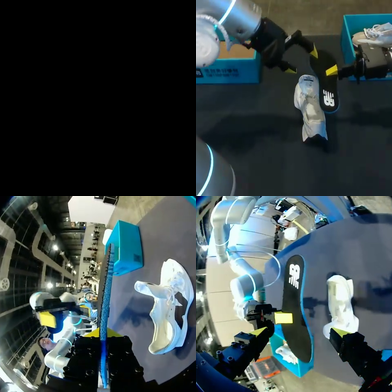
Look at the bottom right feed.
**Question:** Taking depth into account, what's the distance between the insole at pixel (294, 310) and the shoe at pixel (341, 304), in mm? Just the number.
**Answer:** 178

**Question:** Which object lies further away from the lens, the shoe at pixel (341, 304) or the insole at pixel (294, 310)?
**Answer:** shoe

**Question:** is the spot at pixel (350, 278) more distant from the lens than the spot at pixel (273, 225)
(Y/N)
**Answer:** N

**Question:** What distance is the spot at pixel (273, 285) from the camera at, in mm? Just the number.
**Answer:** 812

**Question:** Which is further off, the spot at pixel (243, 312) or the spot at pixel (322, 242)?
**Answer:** spot at pixel (322, 242)

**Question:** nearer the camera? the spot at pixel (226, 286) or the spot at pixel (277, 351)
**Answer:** spot at pixel (277, 351)

